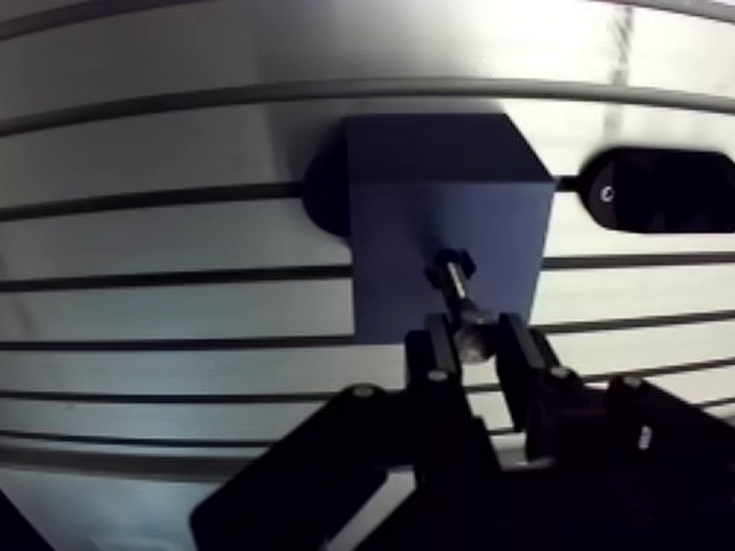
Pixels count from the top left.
distance from camera to the spot at pixel (59,113) (millimeters): 241
farther object (the spot at pixel (57,336) | the spot at pixel (201,53)): spot at pixel (57,336)
the spot at pixel (640,238) depth (from camera) (millimeters): 294
camera depth of the spot at pixel (374,94) (millimeters): 243
estimated 3D distance, the spot at pixel (167,298) to the spot at pixel (201,53) (millimeters): 142
camera depth of the spot at pixel (167,298) (millimeters): 306
line length the spot at pixel (374,94) to the spot at pixel (59,113) (millimeters): 156
lens-to-spot at pixel (272,264) distance (millimeters): 294
